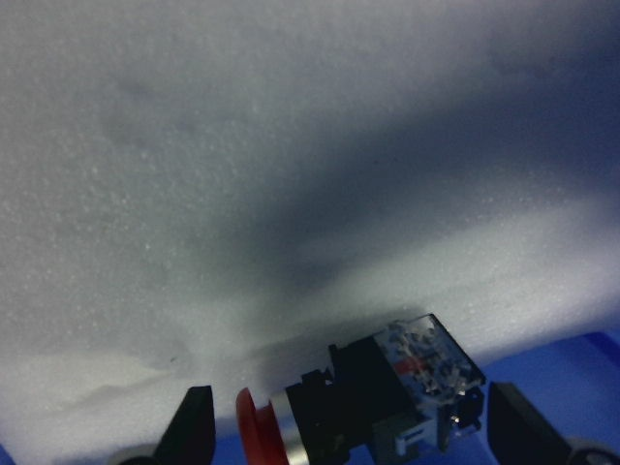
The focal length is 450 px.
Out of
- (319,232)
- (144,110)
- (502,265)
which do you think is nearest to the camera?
(144,110)

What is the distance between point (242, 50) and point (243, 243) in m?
0.057

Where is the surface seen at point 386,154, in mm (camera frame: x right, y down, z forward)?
(23, -25, 139)

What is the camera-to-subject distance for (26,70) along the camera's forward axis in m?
0.111

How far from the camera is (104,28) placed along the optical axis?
11.0cm

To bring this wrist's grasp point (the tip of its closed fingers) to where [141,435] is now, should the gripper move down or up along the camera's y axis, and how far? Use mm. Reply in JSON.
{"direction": "down", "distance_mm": 20}

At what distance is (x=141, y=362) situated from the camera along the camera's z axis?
6.20 inches

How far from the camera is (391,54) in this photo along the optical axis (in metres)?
0.126

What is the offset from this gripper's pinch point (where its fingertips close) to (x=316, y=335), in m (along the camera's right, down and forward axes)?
(-0.011, -0.020, 0.006)

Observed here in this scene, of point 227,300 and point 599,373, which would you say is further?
point 599,373

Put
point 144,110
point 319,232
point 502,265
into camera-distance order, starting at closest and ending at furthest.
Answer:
point 144,110, point 319,232, point 502,265

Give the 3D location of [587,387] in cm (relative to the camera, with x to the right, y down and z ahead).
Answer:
(11.0, 6.2, 17.9)

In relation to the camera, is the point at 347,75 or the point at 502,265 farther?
the point at 502,265

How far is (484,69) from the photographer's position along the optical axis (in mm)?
133

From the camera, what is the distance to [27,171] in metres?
0.121

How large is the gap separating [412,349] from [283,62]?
0.106 meters

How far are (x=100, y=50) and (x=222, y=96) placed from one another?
31 millimetres

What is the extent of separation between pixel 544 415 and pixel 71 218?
181 millimetres

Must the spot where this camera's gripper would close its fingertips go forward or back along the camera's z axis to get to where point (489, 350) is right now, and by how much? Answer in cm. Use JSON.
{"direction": "forward", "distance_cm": 3.2}

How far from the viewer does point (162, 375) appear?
0.162 meters

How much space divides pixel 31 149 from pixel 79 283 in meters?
0.043

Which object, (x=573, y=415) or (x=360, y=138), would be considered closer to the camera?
(x=360, y=138)

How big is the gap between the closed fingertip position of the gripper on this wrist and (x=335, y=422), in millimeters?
16

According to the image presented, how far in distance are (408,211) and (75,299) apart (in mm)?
111

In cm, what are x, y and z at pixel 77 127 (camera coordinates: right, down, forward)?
(-6.2, -2.8, 11.9)

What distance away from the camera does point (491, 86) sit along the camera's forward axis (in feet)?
0.447

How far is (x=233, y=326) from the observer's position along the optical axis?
15.8 cm
